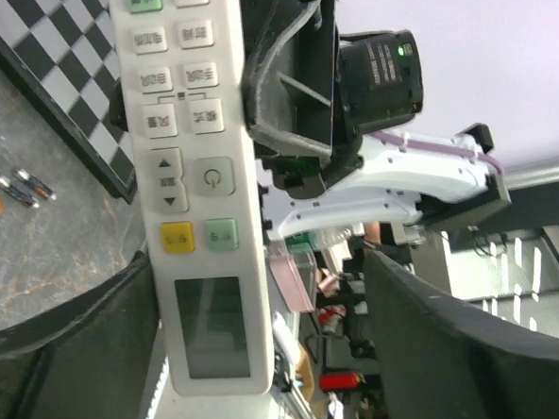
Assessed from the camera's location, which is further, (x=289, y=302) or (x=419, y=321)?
(x=289, y=302)

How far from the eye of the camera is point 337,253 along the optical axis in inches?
62.41

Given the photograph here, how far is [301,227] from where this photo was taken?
1.783 feet

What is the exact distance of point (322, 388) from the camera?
167.65 inches

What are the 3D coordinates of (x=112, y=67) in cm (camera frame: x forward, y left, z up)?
(49.1, 20.4, 17.4)

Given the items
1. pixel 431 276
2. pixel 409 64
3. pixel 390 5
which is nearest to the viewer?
pixel 409 64

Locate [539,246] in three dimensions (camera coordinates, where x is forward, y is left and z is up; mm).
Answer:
(4619, -2907, -417)

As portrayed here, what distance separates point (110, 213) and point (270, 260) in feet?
1.712

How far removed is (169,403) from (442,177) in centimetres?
41.4

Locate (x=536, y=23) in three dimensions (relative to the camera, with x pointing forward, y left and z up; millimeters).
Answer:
(650, -407, 295)

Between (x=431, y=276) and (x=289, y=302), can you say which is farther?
(x=431, y=276)

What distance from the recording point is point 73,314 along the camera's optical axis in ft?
0.282

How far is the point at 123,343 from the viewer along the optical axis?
0.102 metres

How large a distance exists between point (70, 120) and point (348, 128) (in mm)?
290

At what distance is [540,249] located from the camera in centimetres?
460.3

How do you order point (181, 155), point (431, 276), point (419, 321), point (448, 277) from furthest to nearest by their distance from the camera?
point (431, 276) → point (448, 277) → point (181, 155) → point (419, 321)

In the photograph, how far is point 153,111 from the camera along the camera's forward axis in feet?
0.385

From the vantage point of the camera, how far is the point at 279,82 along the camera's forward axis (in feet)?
0.494

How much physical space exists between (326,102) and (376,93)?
9.3 centimetres

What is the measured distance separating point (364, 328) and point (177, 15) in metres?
4.376

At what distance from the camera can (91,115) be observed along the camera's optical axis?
1.431 feet

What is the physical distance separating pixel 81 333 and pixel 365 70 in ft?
0.765

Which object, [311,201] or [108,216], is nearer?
[108,216]
